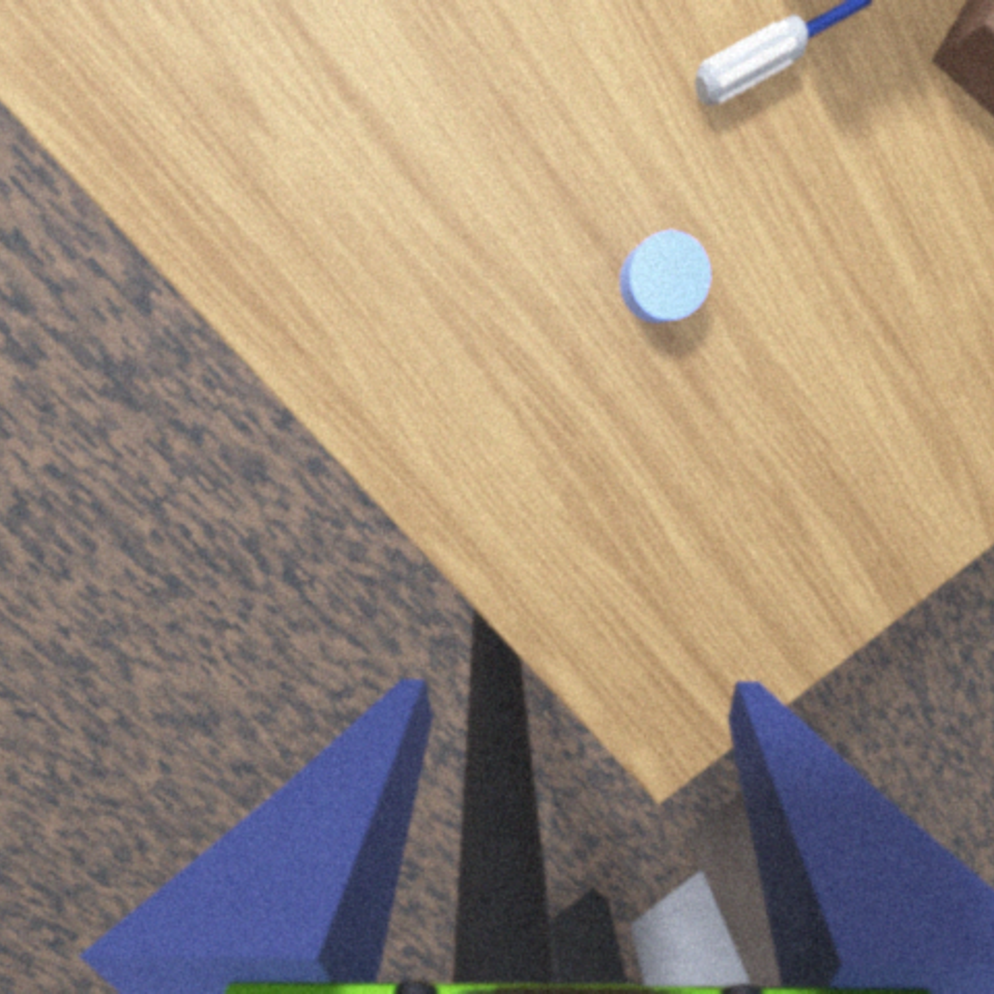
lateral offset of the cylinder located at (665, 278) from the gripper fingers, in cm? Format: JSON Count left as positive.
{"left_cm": -4.2}
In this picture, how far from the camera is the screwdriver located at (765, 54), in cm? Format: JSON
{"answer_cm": 26.8}
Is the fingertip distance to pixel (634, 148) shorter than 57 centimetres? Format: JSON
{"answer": true}
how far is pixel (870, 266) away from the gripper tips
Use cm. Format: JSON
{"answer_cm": 31.5}
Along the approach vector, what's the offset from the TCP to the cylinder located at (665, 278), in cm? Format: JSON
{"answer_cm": 22.0}
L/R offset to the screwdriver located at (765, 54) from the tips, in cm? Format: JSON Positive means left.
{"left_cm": -8.7}
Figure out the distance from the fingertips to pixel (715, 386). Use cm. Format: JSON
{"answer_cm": 24.4}
